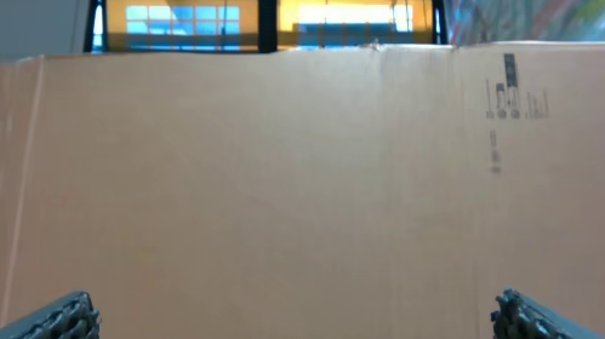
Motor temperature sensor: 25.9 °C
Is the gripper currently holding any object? No, there is nothing visible between the gripper's fingers.
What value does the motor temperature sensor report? 25.9 °C
Can you tell how far the plain cardboard wall at pixel column 262, row 199 is from the camera? (Unit: cm) The camera is separated from the plain cardboard wall at pixel column 262, row 199 by 68.7 cm.
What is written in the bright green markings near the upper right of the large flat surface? The markings near the upper right are dark, not bright green, and they are too blurred to read.
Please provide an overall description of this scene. A broad, light brown cardboard surface fills most of the view, with dark printed marks towards its upper right. The tips of two dark, textured gripper fingers appear in the lower corners. Above the cardboard, a strip of background shows dark framing with yellowish and blue areas.
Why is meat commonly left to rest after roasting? Resting allows the juices to redistribute, so that the meat stays moist when it is carved.
